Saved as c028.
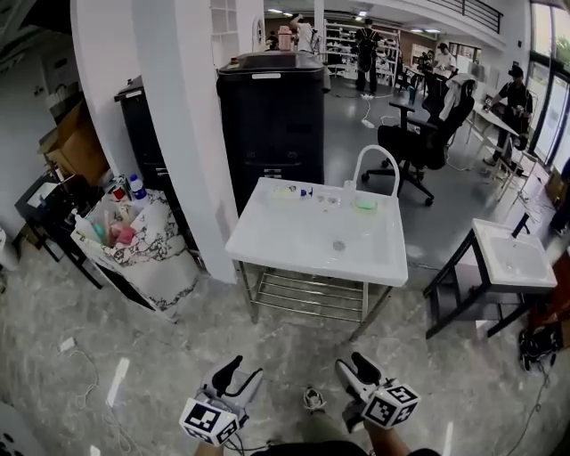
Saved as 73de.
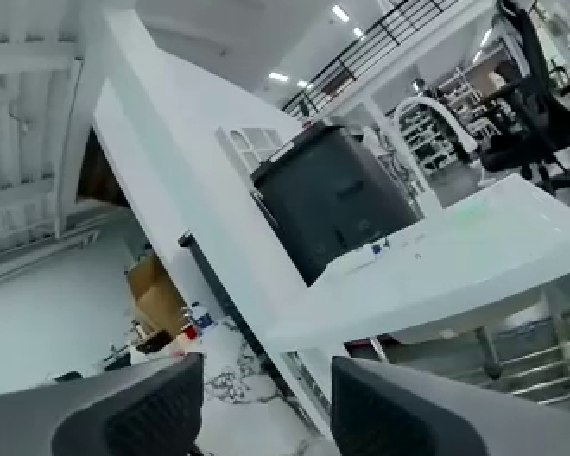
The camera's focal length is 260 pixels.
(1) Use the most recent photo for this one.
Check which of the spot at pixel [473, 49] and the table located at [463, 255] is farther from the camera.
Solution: spot at pixel [473, 49]
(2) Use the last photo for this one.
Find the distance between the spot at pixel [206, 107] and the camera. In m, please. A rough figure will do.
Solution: 2.8
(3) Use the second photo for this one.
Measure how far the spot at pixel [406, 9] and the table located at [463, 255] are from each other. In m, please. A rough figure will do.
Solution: 6.6
